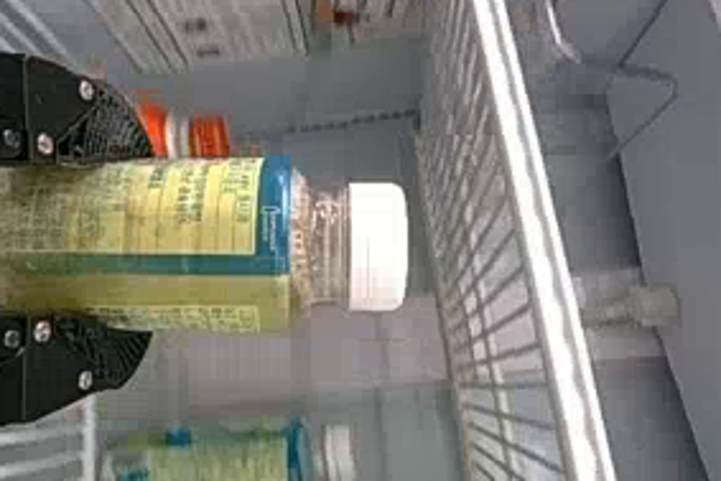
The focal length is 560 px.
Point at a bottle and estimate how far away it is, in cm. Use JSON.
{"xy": [154, 243], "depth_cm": 15.5}
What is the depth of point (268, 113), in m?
0.557
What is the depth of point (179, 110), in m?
0.538
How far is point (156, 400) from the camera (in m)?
0.543
